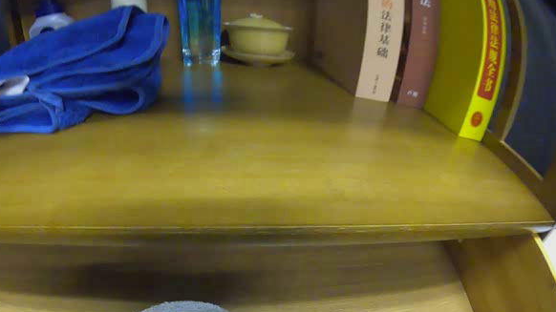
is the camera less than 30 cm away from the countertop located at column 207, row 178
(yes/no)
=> yes
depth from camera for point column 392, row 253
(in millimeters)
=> Depth: 287 mm.
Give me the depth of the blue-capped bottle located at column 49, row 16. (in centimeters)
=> About 30.9 cm.
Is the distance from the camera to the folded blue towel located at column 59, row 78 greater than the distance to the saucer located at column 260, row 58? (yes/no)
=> no
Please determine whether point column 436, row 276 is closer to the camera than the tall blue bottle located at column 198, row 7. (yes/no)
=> yes
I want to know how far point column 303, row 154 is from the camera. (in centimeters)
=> The depth is 19.3 cm.
